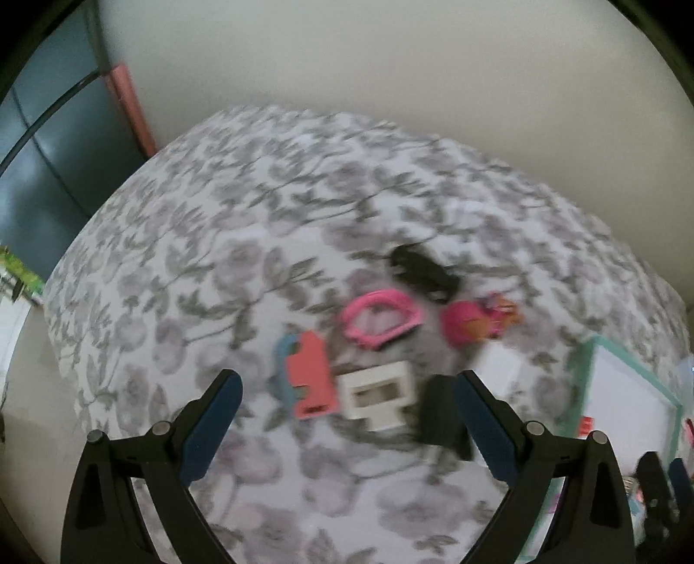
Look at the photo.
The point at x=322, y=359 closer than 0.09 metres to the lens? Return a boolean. false
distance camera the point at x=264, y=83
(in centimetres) about 49 centimetres
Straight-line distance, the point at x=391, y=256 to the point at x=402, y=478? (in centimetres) about 20 centimetres
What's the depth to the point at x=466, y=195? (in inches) about 12 inches
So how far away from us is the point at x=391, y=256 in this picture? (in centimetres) about 25 centimetres
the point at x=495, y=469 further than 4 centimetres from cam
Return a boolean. true
